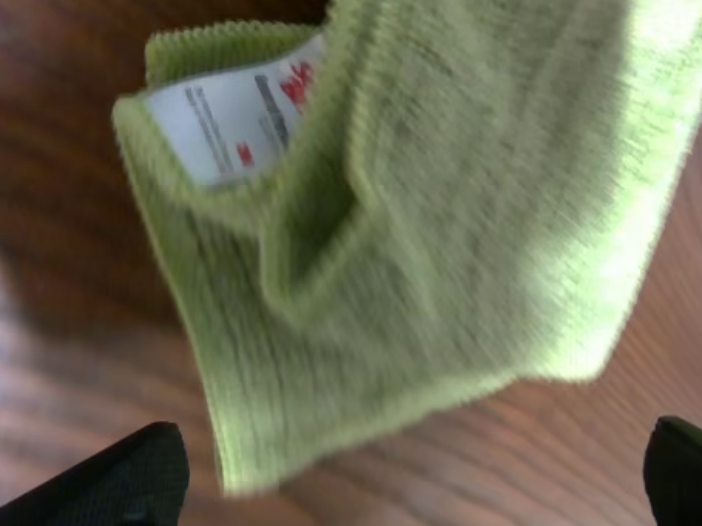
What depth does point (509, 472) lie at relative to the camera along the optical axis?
238 millimetres

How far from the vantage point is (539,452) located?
244 millimetres

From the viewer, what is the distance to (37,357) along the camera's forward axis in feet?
0.39

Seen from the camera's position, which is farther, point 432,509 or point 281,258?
point 432,509

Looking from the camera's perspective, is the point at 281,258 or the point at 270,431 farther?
the point at 270,431

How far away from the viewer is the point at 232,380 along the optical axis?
0.11m

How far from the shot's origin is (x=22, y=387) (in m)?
0.12

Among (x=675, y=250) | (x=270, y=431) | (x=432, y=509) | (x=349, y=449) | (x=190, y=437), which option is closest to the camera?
(x=270, y=431)

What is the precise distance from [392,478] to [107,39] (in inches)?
6.69

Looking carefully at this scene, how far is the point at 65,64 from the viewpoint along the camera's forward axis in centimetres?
10.0

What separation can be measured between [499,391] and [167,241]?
15.7 centimetres

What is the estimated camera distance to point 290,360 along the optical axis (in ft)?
0.38

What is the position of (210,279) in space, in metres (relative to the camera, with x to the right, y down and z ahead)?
(-0.028, 0.003, 0.104)

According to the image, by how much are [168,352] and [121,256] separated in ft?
0.09

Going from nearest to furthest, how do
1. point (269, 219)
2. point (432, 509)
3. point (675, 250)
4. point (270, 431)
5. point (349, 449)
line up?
point (269, 219) < point (270, 431) < point (349, 449) < point (432, 509) < point (675, 250)

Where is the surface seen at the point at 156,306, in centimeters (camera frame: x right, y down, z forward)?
(-4.6, 1.0, 12.6)

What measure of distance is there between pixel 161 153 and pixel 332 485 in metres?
0.13

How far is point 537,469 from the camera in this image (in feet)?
0.82

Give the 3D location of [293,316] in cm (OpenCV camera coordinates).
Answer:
(-1.1, 1.1, 10.4)

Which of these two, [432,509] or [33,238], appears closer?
[33,238]

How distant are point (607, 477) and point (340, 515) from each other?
0.21m

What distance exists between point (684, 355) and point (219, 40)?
0.32m

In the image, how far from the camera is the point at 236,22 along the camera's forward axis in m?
0.11
